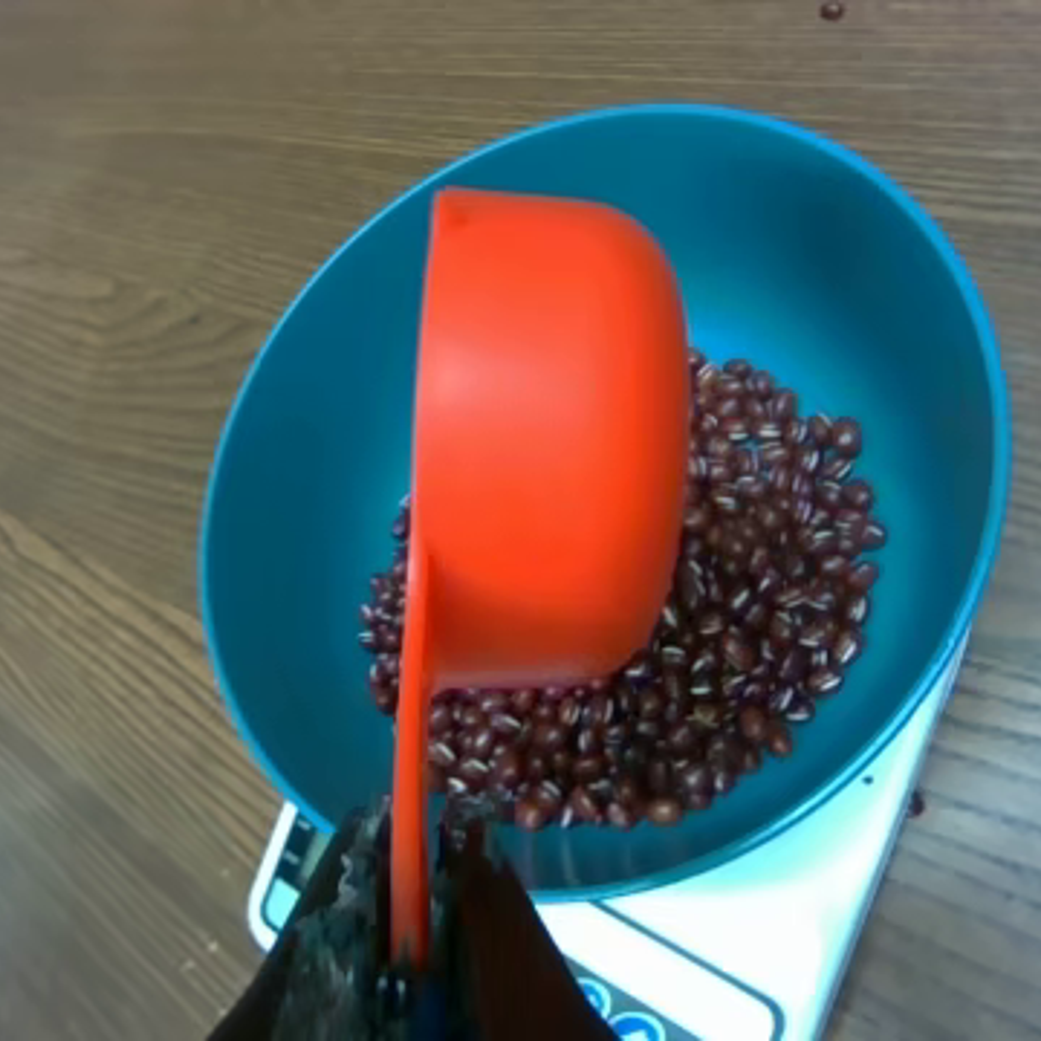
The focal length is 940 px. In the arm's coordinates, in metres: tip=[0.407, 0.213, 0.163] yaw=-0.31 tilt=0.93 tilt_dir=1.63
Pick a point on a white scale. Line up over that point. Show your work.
White scale: at (712, 955)
Where the gripper would land: (628, 889)
Offset right in the picture ~ -0.002 m
Offset up in the picture ~ -0.011 m
Picture right, in the arm's axes = (cos(yaw), sin(yaw)) = (cos(-0.31), sin(-0.31)) = (0.952, -0.305)
Picture up, in the arm's axes = (-sin(yaw), cos(yaw)) = (0.305, 0.952)
Move = offset right * picture right + offset up * picture up = -0.002 * (0.952, -0.305) + (-0.011) * (0.305, 0.952) = (-0.005, -0.010) m
New position = tip + move = (0.407, 0.213) + (-0.005, -0.010) = (0.402, 0.203) m
Distance to move = sqrt((-0.005)**2 + (-0.010)**2) = 0.011 m
Already lined up (within 0.02 m)? 0.011 < 0.02, so yes
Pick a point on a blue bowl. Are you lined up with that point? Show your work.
Blue bowl: at (822, 273)
Where the gripper would land: (628, 889)
Offset right in the picture ~ 0.047 m
Offset up in the picture ~ 0.126 m
Picture right, in the arm's axes = (cos(yaw), sin(yaw)) = (cos(-0.31), sin(-0.31)) = (0.952, -0.305)
Picture up, in the arm's axes = (-sin(yaw), cos(yaw)) = (0.305, 0.952)
Move = offset right * picture right + offset up * picture up = 0.047 * (0.952, -0.305) + 0.126 * (0.305, 0.952) = (0.083, 0.106) m
New position = tip + move = (0.407, 0.213) + (0.083, 0.106) = (0.490, 0.319) m
Distance to move = sqrt(0.083**2 + 0.106**2) = 0.135 m
Lined up (within 0.02 m)? 0.135 >= 0.02, so no
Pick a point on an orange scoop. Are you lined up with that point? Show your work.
Orange scoop: at (550, 409)
Where the gripper would land: (628, 889)
Offset right in the picture ~ 0.019 m, after correcting for the viewing angle (in raw pixels, the point is left of the landing spot)
Offset up in the picture ~ 0.041 m
Picture right, in the arm's axes = (cos(yaw), sin(yaw)) = (cos(-0.31), sin(-0.31)) = (0.952, -0.305)
Picture up, in the arm's axes = (-sin(yaw), cos(yaw)) = (0.305, 0.952)
Move = offset right * picture right + offset up * picture up = 0.019 * (0.952, -0.305) + 0.041 * (0.305, 0.952) = (0.031, 0.033) m
New position = tip + move = (0.407, 0.213) + (0.031, 0.033) = (0.438, 0.246) m
Distance to move = sqrt(0.031**2 + 0.033**2) = 0.045 m
Lined up (within 0.02 m)? 0.045 >= 0.02, so no
